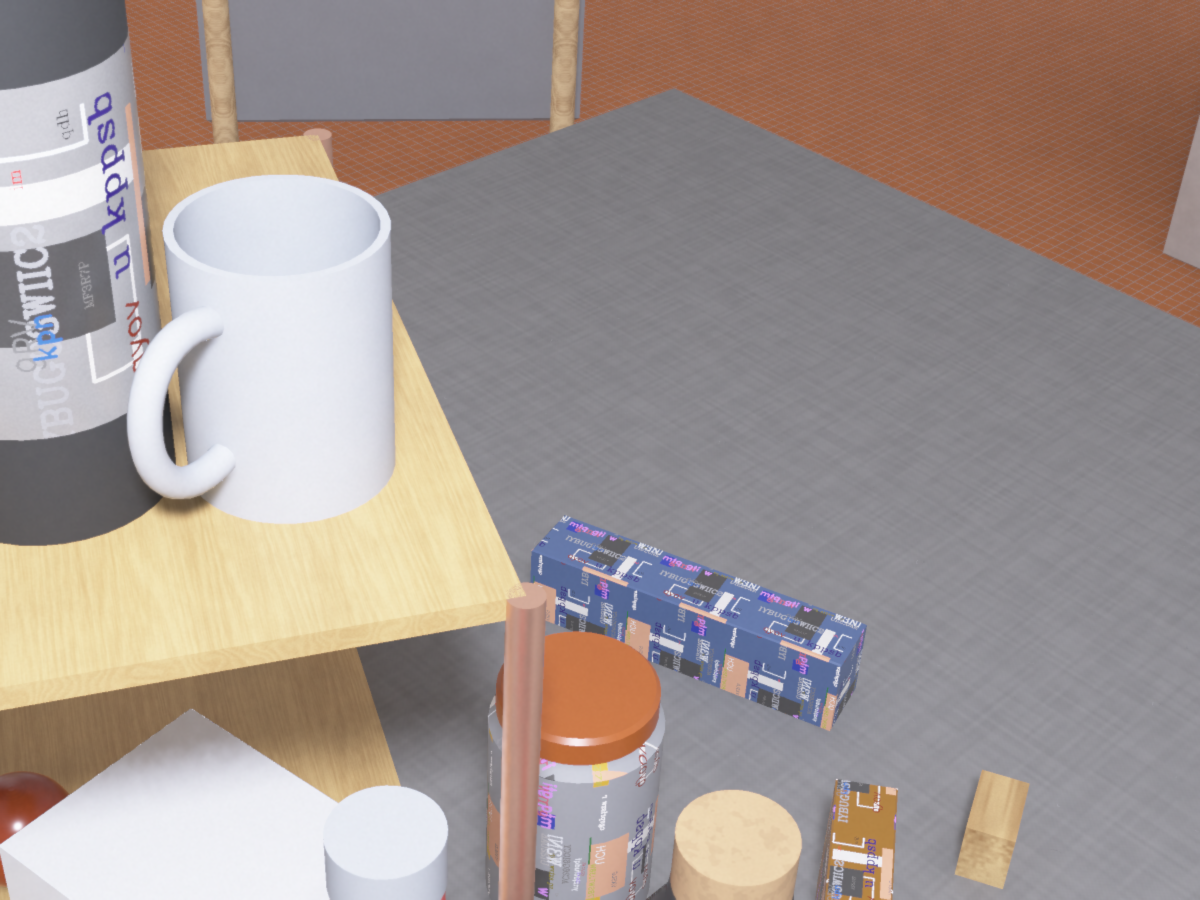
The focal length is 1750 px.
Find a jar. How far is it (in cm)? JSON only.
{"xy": [588, 771], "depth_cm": 70.7}
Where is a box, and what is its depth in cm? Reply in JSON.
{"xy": [700, 621], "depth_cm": 89.0}
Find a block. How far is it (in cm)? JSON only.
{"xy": [992, 829], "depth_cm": 79.5}
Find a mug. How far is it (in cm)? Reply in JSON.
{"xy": [273, 351], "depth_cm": 51.7}
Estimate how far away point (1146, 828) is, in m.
0.84
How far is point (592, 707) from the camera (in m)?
0.71
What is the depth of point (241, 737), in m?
0.85
